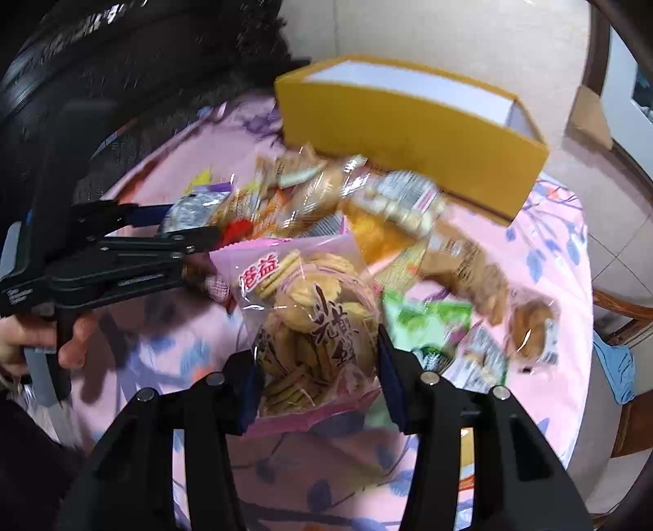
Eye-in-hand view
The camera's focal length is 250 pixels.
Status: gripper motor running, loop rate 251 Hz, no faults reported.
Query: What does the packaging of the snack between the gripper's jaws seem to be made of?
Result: Clear, printed plastic
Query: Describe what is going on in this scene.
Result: A black gripper is reaching toward a clear bag of snacks on a table covered with a pink floral cloth. Other packaged snacks are piled around it, with an open box behind them. A second black device, with a hand beside it, comes in from the left.
Query: From where the camera sits, does the spot at pixel (294, 246) lie nearer than the spot at pixel (342, 155)? Write 1 for yes and 0 for no.
Result: 1
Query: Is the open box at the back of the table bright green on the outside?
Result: No, the outside of the box is yellow.
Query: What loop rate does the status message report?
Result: 251 Hz
Query: Which has the larger distance to the camera, the spot at pixel (236, 376) or the dozen snack packets at (392, 204)?
Result: dozen snack packets at (392, 204)
Query: Is the spot at pixel (454, 359) more distant from the camera than 8 cm? Write 1 for yes and 0 for no.
Result: 1
